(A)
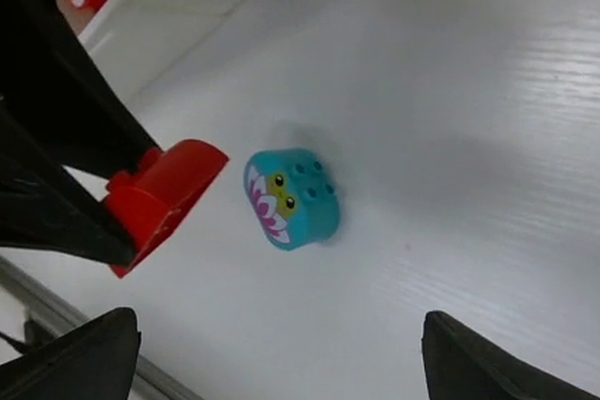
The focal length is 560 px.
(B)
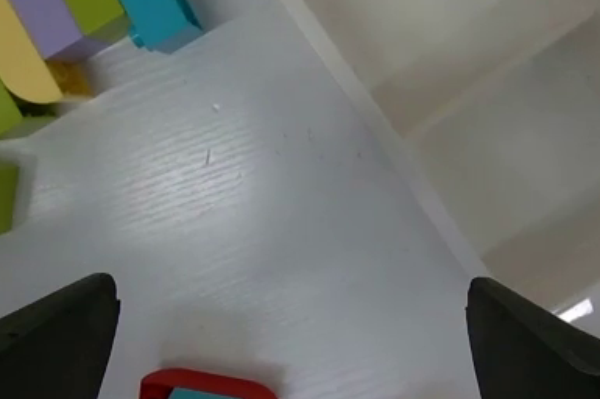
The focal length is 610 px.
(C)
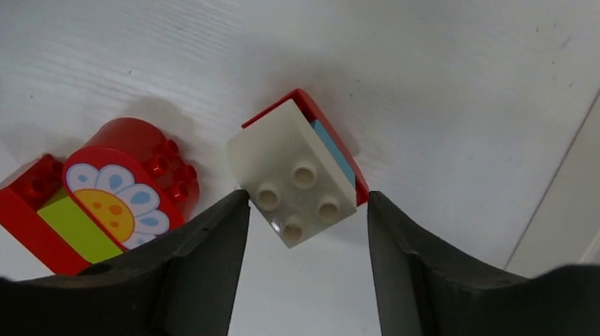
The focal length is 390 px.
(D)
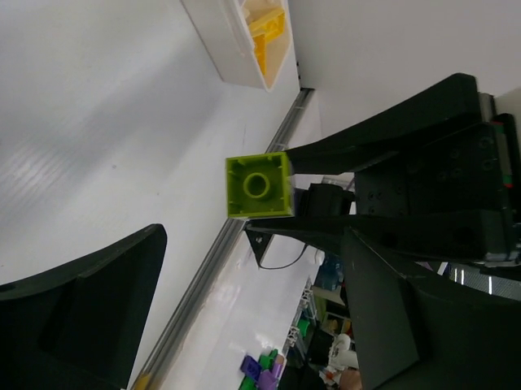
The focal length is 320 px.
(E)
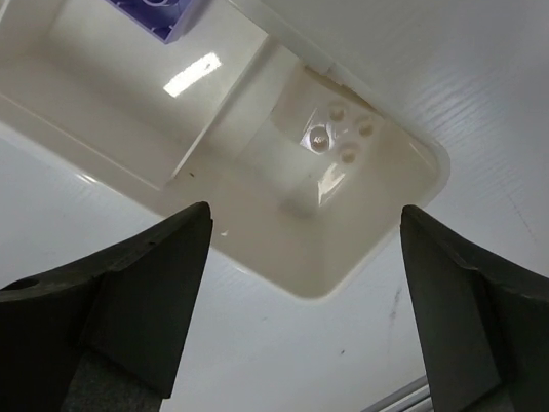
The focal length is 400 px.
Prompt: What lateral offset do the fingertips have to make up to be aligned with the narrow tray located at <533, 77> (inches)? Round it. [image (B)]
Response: right: 4 inches

